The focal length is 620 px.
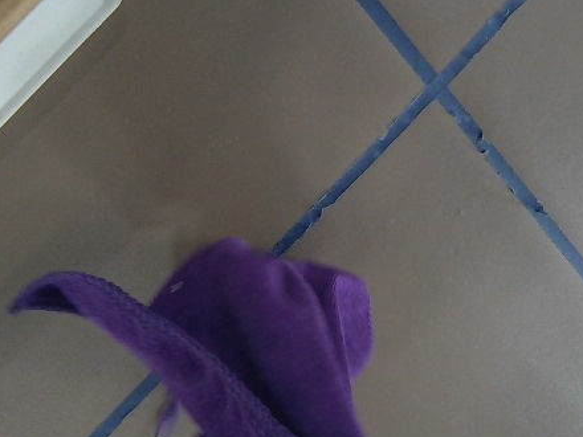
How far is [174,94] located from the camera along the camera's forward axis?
1.104ft

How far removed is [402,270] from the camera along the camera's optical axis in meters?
0.418

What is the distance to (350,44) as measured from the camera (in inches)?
13.89

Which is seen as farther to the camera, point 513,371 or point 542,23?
point 513,371

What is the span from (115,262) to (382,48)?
198mm

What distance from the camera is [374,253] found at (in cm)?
40.6

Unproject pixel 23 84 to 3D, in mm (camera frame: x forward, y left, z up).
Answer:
(315, 132, 66)

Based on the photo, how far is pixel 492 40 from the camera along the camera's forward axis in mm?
376

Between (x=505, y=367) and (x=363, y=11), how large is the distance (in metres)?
0.298

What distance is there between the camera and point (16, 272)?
13.69 inches

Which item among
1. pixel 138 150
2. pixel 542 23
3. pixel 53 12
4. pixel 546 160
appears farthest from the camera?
pixel 546 160

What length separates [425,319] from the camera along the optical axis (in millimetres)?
438

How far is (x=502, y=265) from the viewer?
1.444 ft

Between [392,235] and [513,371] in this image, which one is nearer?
[392,235]

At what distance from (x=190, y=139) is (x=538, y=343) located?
0.319 m

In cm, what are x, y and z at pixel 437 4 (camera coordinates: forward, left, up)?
(35.9, -8.6, 12.6)

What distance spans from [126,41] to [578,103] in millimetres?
293

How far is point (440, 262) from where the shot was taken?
0.424 meters

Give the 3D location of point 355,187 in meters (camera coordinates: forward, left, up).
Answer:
(0.385, -0.040, 0.020)

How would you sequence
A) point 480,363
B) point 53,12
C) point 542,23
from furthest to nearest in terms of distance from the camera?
1. point 480,363
2. point 542,23
3. point 53,12

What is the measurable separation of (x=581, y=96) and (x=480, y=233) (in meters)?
0.116

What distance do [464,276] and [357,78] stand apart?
0.167 m

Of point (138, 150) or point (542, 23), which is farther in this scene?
point (542, 23)
